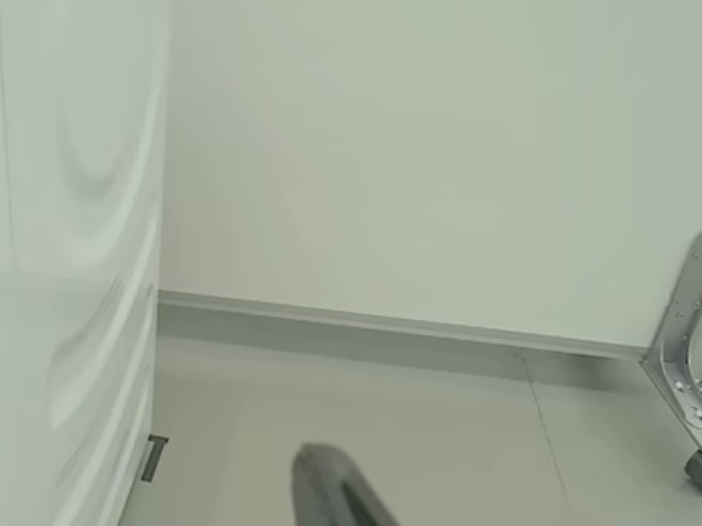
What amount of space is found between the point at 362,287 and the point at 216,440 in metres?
0.274

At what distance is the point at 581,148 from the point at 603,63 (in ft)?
0.289

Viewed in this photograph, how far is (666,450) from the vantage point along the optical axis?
3.415 feet

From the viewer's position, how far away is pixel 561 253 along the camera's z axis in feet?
3.450

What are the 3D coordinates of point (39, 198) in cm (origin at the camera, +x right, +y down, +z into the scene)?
(-15.0, -3.3, 39.1)

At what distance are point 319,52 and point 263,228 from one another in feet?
0.689

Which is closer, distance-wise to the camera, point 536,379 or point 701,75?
point 701,75

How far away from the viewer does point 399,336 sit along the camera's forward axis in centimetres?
119.4

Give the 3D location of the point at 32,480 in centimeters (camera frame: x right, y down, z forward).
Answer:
(-17.4, 12.1, 43.1)

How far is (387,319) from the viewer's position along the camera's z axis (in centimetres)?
107.9

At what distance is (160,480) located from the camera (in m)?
0.831

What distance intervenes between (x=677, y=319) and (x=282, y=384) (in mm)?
461

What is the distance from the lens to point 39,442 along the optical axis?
1.430 feet

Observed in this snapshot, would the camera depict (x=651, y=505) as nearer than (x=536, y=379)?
Yes

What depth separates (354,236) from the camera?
3.385ft

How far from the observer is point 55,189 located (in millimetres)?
413
